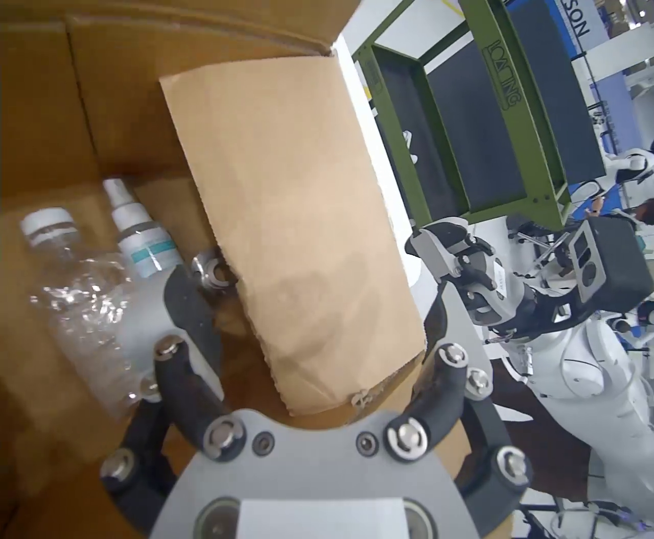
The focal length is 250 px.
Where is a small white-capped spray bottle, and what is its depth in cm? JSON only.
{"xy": [139, 239], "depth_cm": 18.4}
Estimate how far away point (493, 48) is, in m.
0.51
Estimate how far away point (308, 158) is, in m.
0.15
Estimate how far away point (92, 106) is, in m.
0.13
